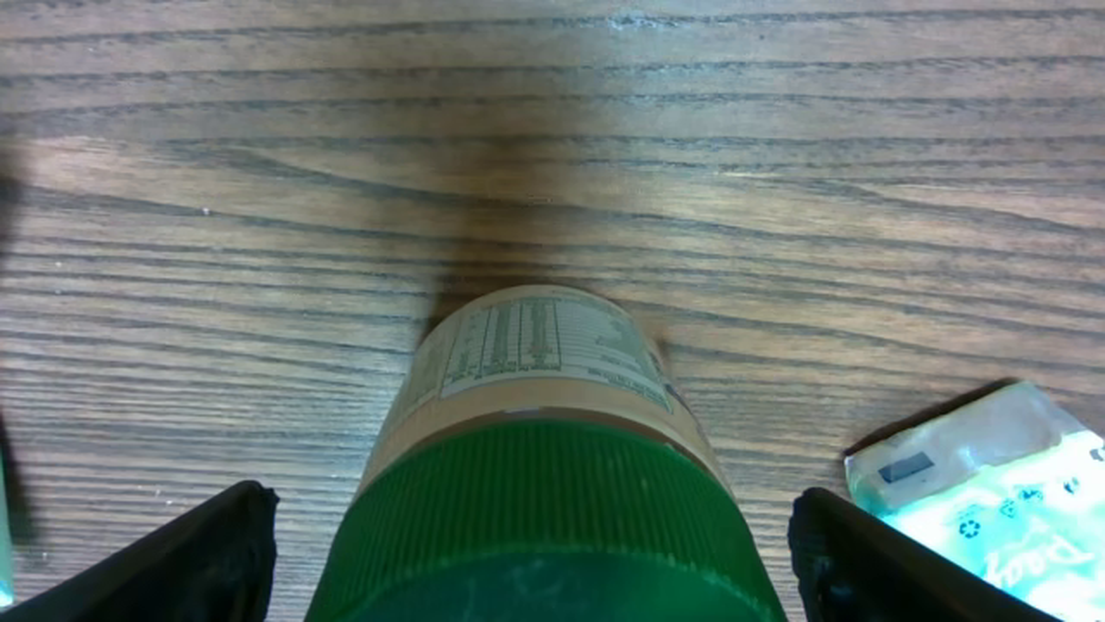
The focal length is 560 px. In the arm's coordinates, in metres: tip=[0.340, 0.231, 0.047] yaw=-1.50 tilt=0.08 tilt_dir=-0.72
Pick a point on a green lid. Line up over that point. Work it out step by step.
Green lid: pixel (543, 519)
Going straight down, the gripper lands at: (536, 370)
Error right in the picture ≈ -0.001 m
Error up in the picture ≈ 0.022 m (measured in the arm's xy plane; from this camera angle, the point appears below the landing spot)
Picture right, in the arm's axes = (cos(yaw), sin(yaw)) = (cos(-1.50), sin(-1.50)) = (0.071, -0.997)
Picture up, in the arm's axes = (-sin(yaw), cos(yaw)) = (0.997, 0.071)
Move = error right × picture right + error up × picture up = -0.001 × (0.071, -0.997) + 0.022 × (0.997, 0.071) = (0.022, 0.003) m
Target = tip + move = (0.340, 0.231) + (0.022, 0.003) = (0.362, 0.234) m
Length of the move = √(0.022² + 0.003²) = 0.022 m
Lined up before the move (within 0.02 m)? 0.022 ≥ 0.02, so no
